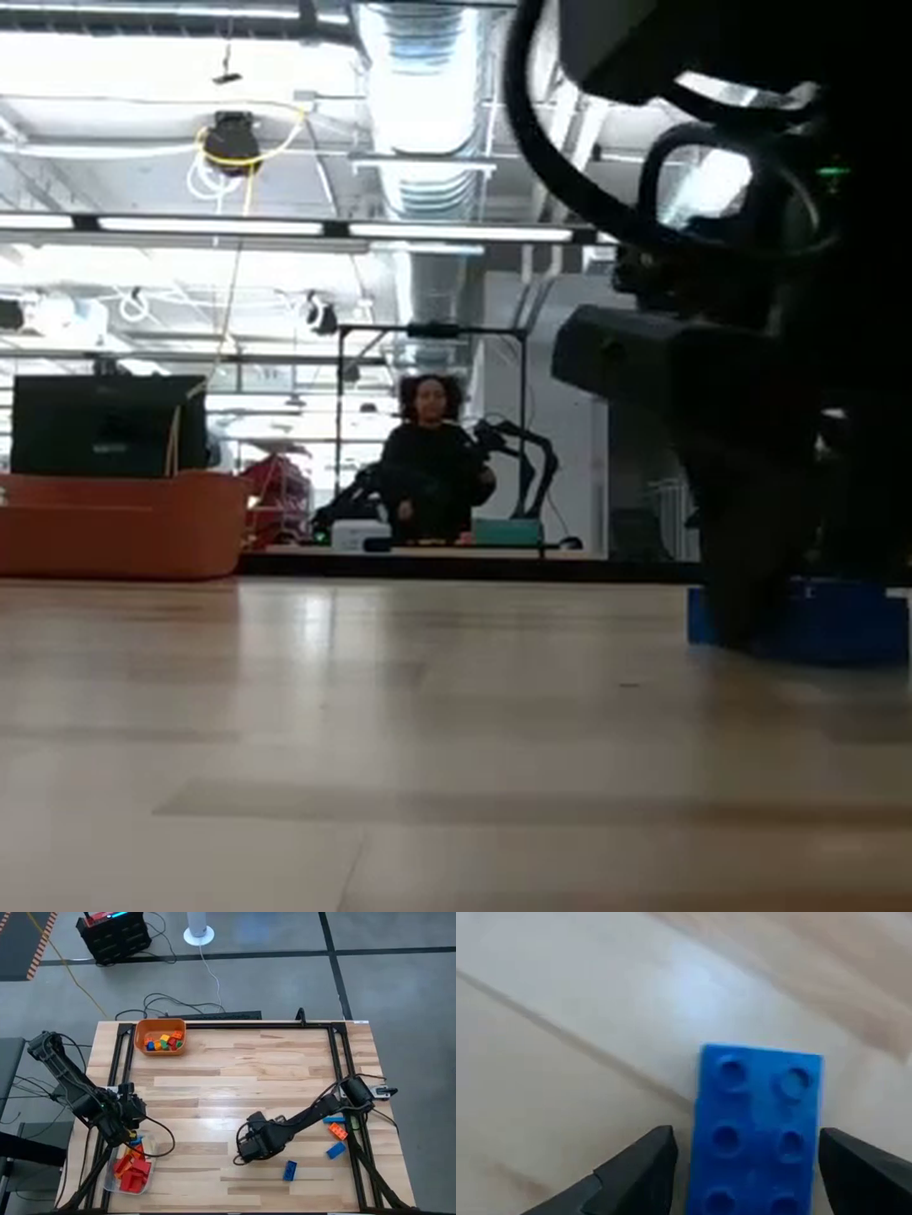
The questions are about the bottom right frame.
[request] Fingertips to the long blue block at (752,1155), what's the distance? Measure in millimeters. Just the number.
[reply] 11
